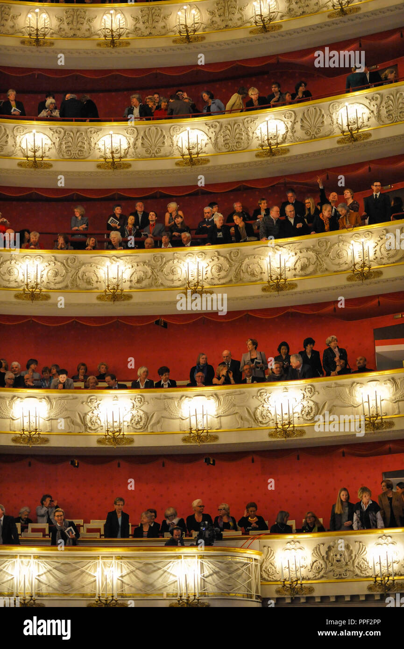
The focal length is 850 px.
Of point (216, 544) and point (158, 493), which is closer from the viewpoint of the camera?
point (216, 544)

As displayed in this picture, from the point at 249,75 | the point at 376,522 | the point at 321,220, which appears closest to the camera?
the point at 376,522

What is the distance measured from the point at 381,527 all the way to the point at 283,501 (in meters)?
3.11

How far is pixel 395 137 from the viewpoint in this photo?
50.9 feet

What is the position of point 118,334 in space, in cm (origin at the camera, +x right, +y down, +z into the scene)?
(-167, 19, 1706)

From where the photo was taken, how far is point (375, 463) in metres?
15.2

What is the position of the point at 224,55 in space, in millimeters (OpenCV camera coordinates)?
(478, -5622, 17828)

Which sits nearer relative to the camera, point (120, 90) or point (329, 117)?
point (329, 117)

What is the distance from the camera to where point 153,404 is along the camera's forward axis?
48.2 feet

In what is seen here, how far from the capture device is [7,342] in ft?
55.6

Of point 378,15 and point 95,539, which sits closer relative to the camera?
point 95,539

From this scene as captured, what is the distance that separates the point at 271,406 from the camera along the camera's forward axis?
14.4 meters

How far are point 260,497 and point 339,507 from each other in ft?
9.03

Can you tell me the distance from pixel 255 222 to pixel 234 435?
4.01 m

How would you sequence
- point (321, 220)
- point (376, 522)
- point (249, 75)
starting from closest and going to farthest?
point (376, 522)
point (321, 220)
point (249, 75)

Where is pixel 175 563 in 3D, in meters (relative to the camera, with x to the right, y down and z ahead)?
(-0.37, 3.36, 12.00)

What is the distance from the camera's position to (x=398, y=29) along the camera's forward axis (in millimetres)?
16828

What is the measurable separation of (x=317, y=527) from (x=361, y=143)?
7.10 meters

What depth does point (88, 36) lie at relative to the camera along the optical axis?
59.4 ft

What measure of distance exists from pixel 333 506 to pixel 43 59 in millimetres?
11099

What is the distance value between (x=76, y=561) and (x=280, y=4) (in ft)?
37.9

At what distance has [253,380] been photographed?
14.4 meters

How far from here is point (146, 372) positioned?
14984 millimetres
